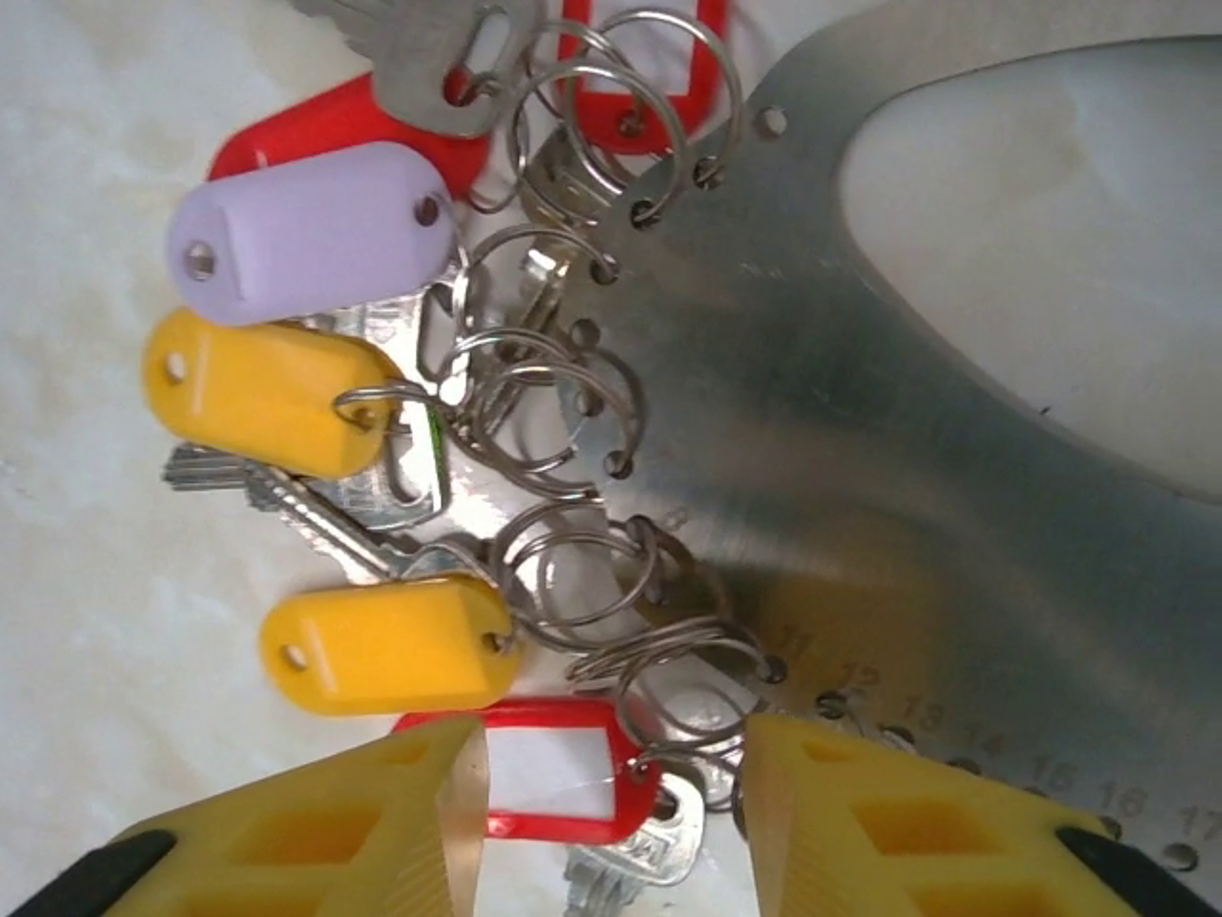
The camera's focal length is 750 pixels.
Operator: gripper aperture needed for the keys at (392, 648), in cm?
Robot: 2.2 centimeters
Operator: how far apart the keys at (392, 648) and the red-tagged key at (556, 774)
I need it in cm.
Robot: 3.3 centimeters
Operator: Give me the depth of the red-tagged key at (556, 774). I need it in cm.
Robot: 12.1 centimeters
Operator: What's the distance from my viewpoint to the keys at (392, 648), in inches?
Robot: 4.7 inches
